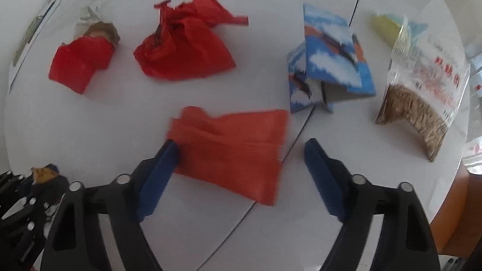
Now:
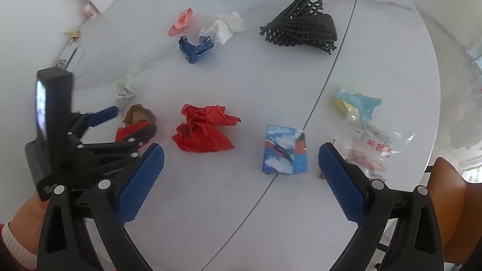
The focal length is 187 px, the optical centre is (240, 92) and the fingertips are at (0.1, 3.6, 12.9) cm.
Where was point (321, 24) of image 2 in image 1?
out of view
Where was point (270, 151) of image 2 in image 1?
[317, 42]
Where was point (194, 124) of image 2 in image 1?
[171, 23]
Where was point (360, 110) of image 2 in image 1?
[409, 31]
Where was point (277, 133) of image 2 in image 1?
[321, 17]
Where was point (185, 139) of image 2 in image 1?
[153, 53]
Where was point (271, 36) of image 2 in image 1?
out of view
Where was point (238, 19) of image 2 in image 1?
out of view
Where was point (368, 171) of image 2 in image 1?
[441, 105]
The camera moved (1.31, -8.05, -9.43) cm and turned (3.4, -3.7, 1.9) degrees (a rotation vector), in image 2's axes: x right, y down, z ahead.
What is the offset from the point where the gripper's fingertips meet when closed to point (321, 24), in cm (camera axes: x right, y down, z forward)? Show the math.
Match in image 1: out of view, so can't triangulate
Depth ≈ 24.3 cm
Right of the camera ≈ 11.9 cm
Down from the camera ≈ -10.0 cm
Offset = (right, down, depth) − fingertips = (11.9, -10.0, 24.3) − (0.1, 3.6, 12.9) = (11.8, -13.6, 11.4) cm
Between the fingers? no
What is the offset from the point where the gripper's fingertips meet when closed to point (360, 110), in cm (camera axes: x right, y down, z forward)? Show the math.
Match in image 1: (409, 31)
Lens distortion: too large to triangulate
Depth ≈ 20.2 cm
Right of the camera ≈ 15.4 cm
Down from the camera ≈ 2.2 cm
Offset = (right, down, depth) − fingertips = (15.4, 2.2, 20.2) − (0.1, 3.6, 12.9) = (15.3, -1.4, 7.3) cm
Between the fingers? no
